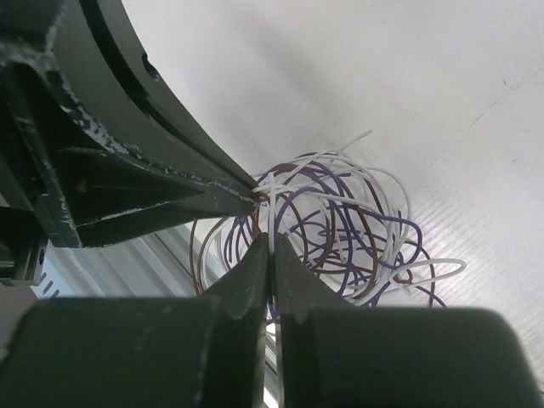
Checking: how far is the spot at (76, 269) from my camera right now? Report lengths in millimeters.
about 308mm
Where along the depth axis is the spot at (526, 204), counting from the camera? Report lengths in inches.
about 8.4in
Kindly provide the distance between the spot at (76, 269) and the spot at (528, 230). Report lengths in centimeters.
about 36.1cm
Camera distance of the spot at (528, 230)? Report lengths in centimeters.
about 21.3cm
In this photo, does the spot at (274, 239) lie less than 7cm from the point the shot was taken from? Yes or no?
no
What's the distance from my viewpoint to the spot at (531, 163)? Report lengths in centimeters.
about 21.3cm
